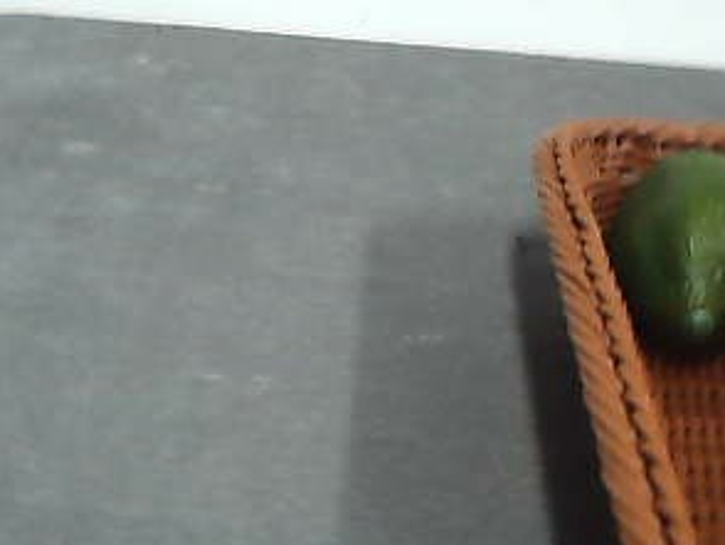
**Question:** depth from camera for the green avocado at <699, 245>
**Answer:** 14.3in

**Question:** Which one is more in the foreground, the spot at <533, 361> or the spot at <701, 75>?
**Answer:** The spot at <533, 361>

**Question:** how far away is the spot at <694, 218> from the camera in this shot
**Answer:** 14.5in

**Question:** Taking 30in as the threshold, is the spot at <652, 181> beyond it from the camera?
**Answer:** No

**Question:** Range to the spot at <122, 11>?
**Answer:** 28.2in

